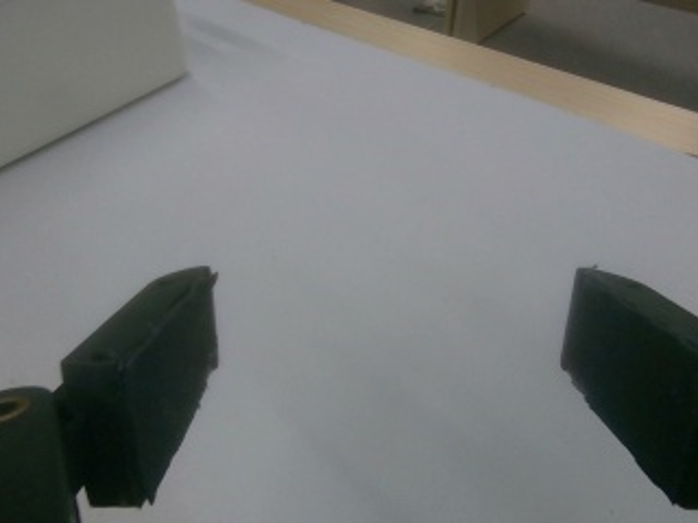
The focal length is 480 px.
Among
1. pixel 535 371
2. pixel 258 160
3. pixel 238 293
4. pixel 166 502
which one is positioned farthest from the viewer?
pixel 258 160

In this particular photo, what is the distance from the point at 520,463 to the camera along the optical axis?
0.612 feet

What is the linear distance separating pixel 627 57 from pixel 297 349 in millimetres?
1999

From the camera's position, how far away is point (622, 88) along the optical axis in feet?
5.27

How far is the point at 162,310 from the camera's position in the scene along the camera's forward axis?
7.6 centimetres

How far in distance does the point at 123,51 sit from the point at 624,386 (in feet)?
1.21

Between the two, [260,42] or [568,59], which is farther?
[568,59]

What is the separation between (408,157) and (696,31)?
2.19 meters

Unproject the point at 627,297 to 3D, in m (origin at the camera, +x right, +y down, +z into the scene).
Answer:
(0.048, 0.006, 0.082)

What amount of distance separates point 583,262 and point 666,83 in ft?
5.81

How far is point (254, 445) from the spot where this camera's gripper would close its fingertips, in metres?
0.12

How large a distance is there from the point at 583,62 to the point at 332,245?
1.84 m

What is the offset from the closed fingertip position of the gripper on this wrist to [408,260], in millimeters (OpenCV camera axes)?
(23, -7, 142)

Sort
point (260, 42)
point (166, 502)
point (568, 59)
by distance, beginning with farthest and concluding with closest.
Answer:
point (568, 59)
point (260, 42)
point (166, 502)

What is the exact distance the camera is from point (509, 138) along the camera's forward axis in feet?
1.06

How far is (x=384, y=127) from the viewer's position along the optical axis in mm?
334

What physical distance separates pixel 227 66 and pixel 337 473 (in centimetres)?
33.7

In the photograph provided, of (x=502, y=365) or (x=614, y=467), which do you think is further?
(x=502, y=365)

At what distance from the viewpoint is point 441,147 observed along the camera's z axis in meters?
0.32

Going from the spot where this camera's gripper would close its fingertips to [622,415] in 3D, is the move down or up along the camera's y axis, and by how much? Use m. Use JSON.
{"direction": "down", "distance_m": 0.020}

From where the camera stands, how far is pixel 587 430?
0.19 meters

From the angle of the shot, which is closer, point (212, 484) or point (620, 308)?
point (620, 308)

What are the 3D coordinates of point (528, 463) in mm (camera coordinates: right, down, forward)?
(71, 80, 186)

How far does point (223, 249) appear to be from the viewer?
26.2 cm

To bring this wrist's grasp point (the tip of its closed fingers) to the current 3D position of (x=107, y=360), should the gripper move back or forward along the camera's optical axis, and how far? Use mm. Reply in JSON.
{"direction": "back", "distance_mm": 50}

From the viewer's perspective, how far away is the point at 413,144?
0.32 metres

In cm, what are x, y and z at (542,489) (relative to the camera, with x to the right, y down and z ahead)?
(7.4, 8.7, 18.0)
